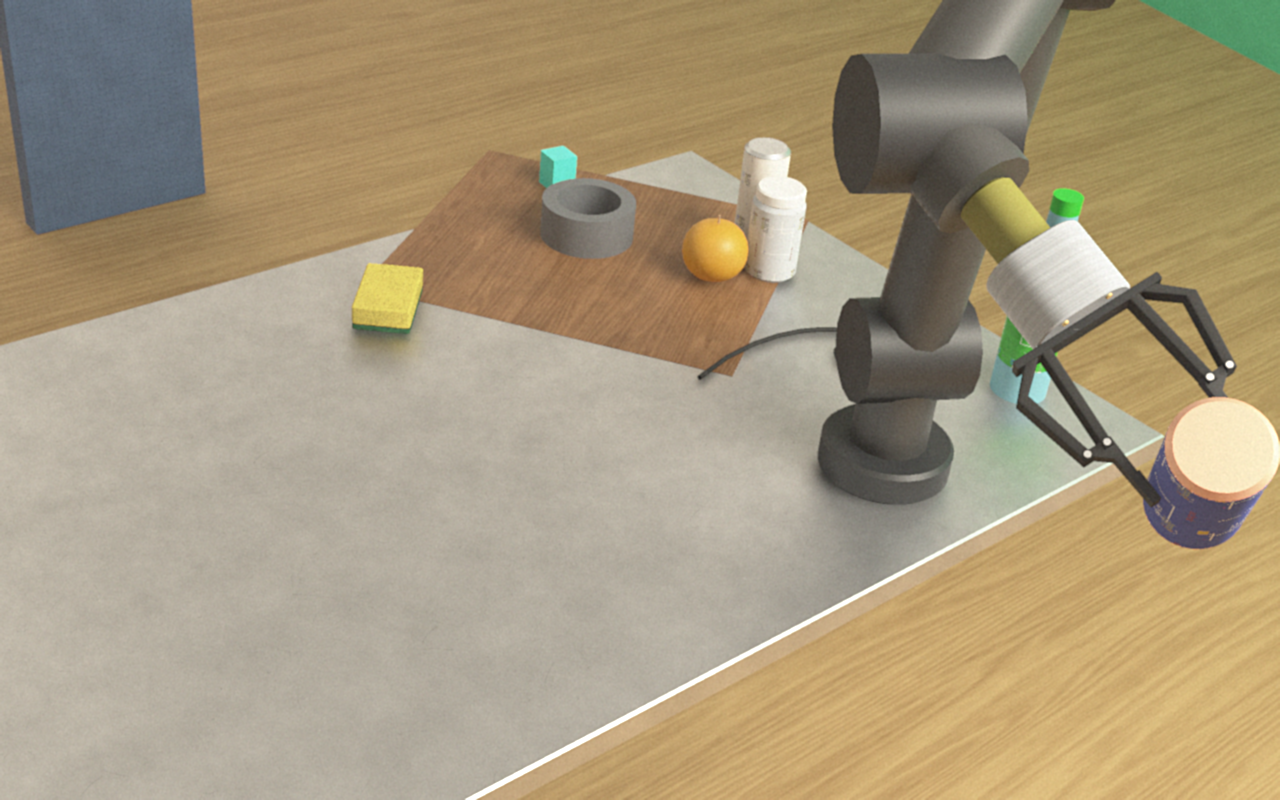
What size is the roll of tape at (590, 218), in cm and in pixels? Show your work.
Physical span ≈ 10.8 cm
Edges: (541, 215), (634, 221)
Apparent span = √((634 - 541)² + (221 - 215)²) = 93 px
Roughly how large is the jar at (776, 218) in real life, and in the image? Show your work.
Physical span ≈ 12.0 cm
Edges: (767, 281), (783, 177)
Apparent span = √((783 - 767)² + (281 - 177)²) = 105 px
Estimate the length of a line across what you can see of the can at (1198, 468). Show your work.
Physical span ≈ 6.3 cm
Edges: (1160, 449), (1258, 498)
Apparent span = √((1258 - 1160)² + (498 - 449)²) = 110 px
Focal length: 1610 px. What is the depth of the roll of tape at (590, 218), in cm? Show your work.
Distance = focal length × physical span / apparent span = 1610 × 10.8 / 93 = 187.0 cm
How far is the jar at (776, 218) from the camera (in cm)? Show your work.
Distance = focal length × physical span / apparent span = 1610 × 12.0 / 105 = 184.0 cm
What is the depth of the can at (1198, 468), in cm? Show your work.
Distance = focal length × physical span / apparent span = 1610 × 6.3 / 110 = 92.2 cm
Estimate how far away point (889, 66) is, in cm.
109.6
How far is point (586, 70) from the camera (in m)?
4.41
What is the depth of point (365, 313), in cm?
168.7
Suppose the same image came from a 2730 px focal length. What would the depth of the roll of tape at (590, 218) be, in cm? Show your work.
Distance = focal length × physical span / apparent span = 2730 × 10.8 / 93 = 317.0 cm
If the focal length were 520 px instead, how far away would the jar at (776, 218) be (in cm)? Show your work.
Distance = focal length × physical span / apparent span = 520 × 12.0 / 105 = 59.4 cm
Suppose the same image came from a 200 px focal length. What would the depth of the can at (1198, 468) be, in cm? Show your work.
Distance = focal length × physical span / apparent span = 200 × 6.3 / 110 = 11.5 cm
